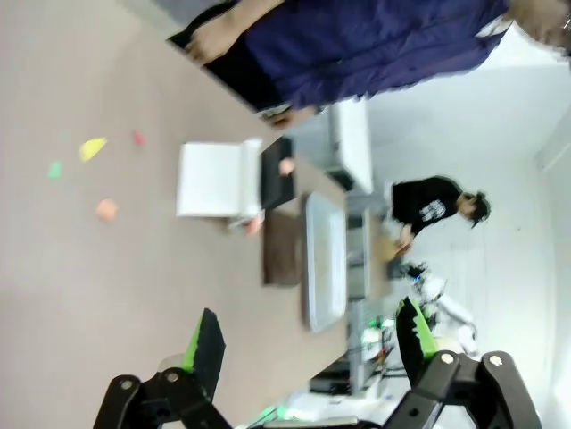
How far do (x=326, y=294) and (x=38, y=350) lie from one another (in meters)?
0.80

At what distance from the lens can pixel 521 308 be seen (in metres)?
3.07

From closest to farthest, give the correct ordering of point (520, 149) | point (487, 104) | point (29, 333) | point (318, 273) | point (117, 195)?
point (29, 333) → point (117, 195) → point (318, 273) → point (487, 104) → point (520, 149)

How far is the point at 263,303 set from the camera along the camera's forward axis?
2.031 feet

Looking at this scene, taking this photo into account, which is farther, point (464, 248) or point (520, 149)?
point (464, 248)

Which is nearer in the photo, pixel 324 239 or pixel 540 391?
pixel 324 239

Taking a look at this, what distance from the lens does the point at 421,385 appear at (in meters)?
0.08

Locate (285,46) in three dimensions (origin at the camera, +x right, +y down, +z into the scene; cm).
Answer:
(-1.5, -41.4, 64.5)

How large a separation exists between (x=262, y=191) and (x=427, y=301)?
6.727 ft

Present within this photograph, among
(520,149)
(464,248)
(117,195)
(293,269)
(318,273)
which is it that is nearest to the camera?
(117,195)

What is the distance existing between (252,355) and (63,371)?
366 mm

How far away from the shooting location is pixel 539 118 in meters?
2.38

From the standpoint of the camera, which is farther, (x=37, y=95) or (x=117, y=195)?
(x=117, y=195)

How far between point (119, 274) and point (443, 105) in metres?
3.10

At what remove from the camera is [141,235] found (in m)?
0.36

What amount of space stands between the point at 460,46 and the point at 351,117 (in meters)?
1.04

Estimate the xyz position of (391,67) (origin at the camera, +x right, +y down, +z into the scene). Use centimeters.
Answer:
(22.6, -37.1, 64.5)

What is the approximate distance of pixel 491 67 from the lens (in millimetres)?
1989

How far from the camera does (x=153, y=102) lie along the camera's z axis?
384 millimetres

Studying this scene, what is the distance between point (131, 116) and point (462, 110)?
10.214ft

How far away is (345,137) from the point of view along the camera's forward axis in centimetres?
142.0

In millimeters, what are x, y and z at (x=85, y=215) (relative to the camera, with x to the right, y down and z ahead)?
(-217, -16, 292)

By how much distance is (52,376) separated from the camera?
230mm
